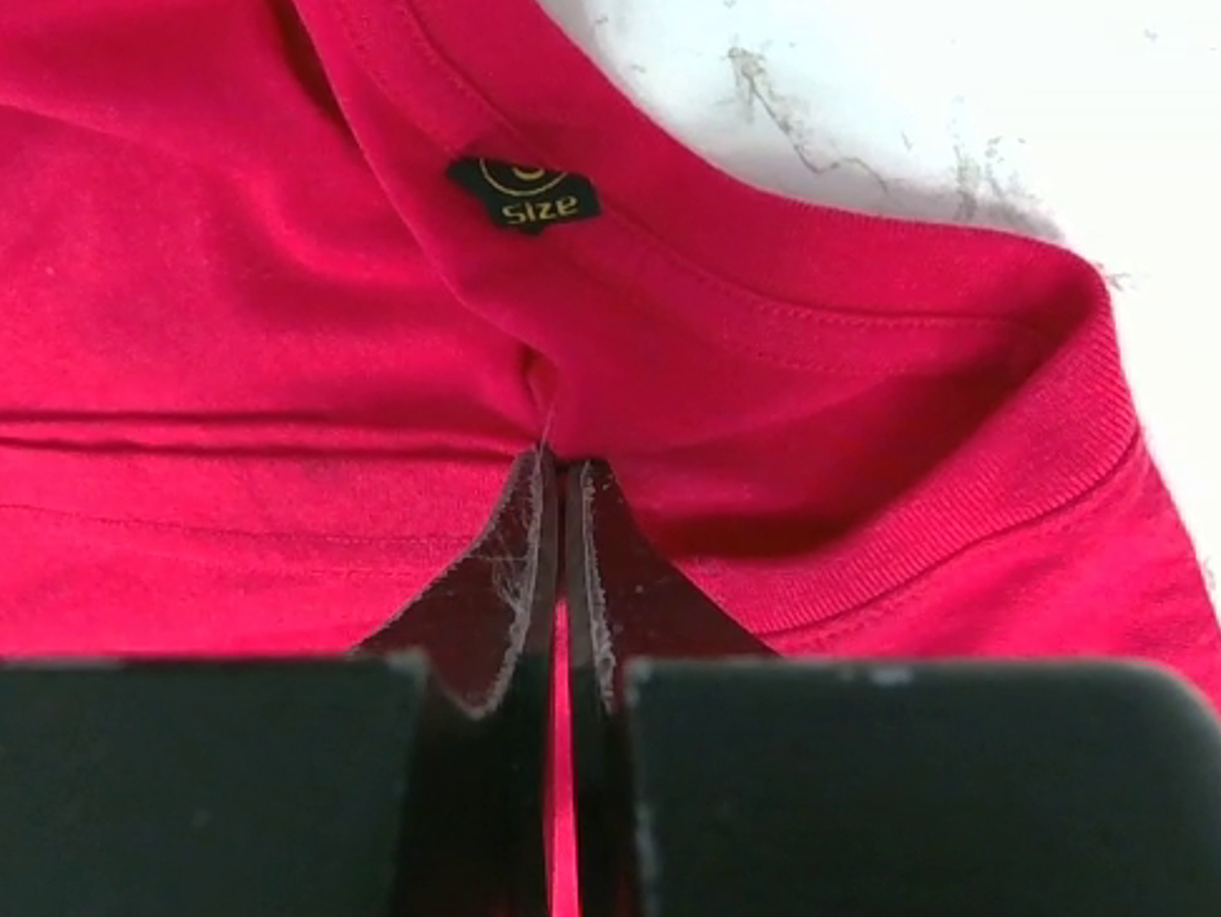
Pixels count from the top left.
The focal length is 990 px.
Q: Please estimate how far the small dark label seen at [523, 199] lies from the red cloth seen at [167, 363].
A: About 71 mm.
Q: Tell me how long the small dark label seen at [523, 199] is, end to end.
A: About 20 mm.
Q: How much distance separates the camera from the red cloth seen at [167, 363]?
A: About 167 mm.
